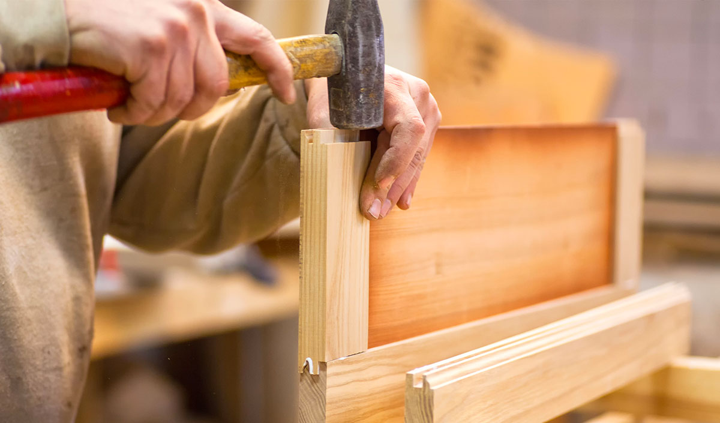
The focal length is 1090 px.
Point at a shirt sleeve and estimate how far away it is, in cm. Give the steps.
Position in the image: (212, 176)
Edges: (110, 225), (306, 127)
Apparent size = √((306 - 110)² + (225 - 127)²) = 219 px
Physical size ≈ 19.0 cm
Distance = focal length · physical size / apparent size = 1090 · 19.0 / 219 = 94.6 cm
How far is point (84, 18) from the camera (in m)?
0.700
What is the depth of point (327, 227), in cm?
79.5
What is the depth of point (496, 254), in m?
0.979
